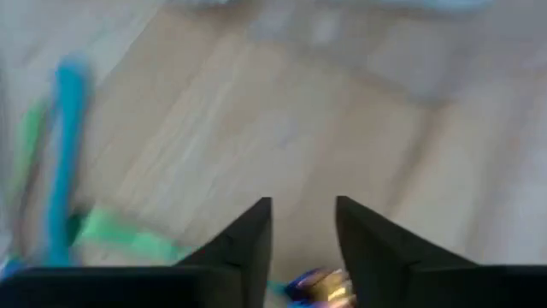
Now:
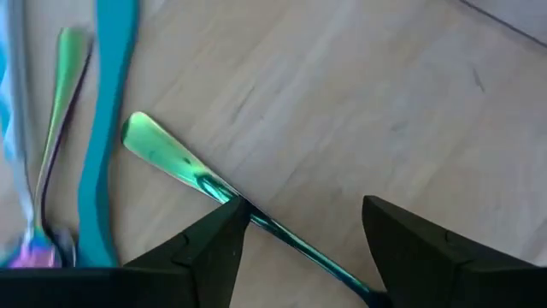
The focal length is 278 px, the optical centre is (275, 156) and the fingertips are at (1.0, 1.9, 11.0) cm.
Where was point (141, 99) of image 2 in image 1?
[88, 164]
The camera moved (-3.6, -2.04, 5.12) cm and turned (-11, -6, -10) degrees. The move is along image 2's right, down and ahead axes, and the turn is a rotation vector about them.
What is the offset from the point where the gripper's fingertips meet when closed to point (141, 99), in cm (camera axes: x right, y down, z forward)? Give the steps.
Match in image 1: (88, 164)
Lens distortion: small, but the shift is too small to rely on once the turn is undone
Estimated depth ≈ 10.8 cm
Right of the camera = (x - centre x) * depth / focal length = (141 - 275) * 10.8 / 278 = -5.2 cm
Down from the camera = (y - centre y) * depth / focal length = (99 - 156) * 10.8 / 278 = -2.2 cm
From the fingertips = (right, down, depth) - fingertips = (-5.2, -2.2, 10.8) - (1.0, 1.9, 11.0) = (-6.2, -4.1, -0.2) cm
If I closed now, would that point be between the fingertips? no
